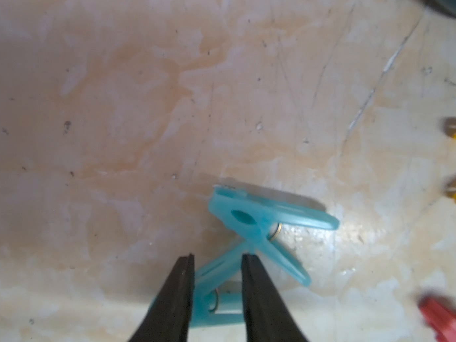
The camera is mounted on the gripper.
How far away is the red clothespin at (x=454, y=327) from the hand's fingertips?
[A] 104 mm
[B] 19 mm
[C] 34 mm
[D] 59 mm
A
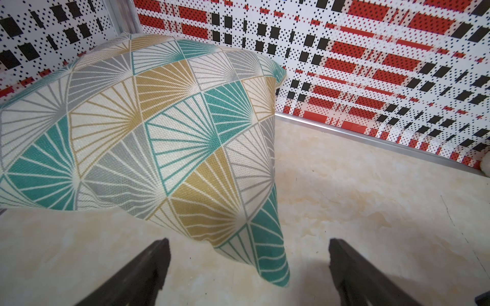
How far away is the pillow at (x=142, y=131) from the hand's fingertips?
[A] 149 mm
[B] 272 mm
A
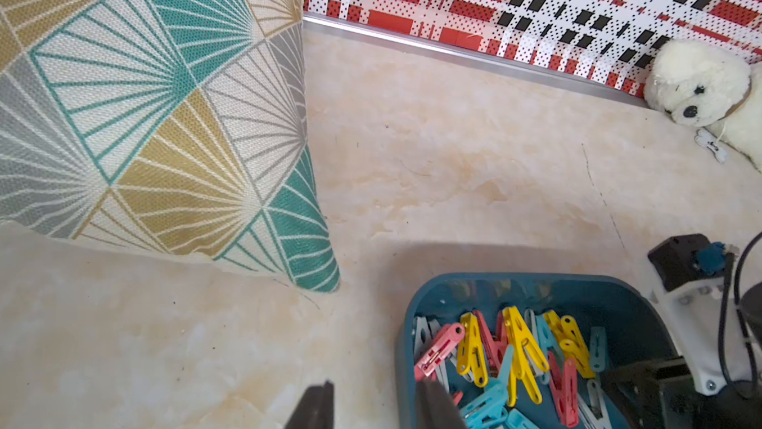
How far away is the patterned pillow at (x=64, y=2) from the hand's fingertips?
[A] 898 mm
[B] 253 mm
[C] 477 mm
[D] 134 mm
B
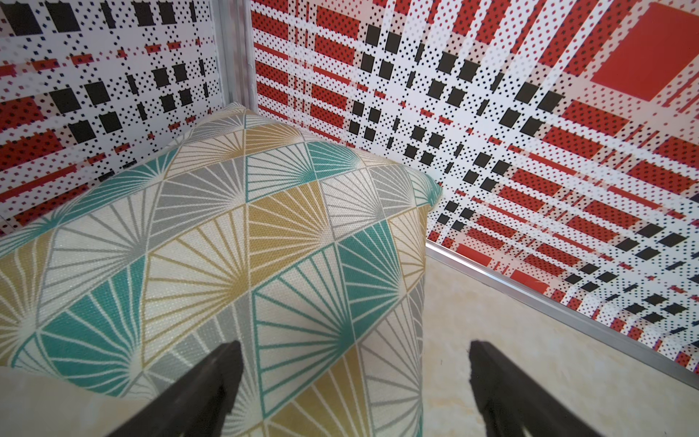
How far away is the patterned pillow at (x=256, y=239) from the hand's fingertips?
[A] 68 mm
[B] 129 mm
B
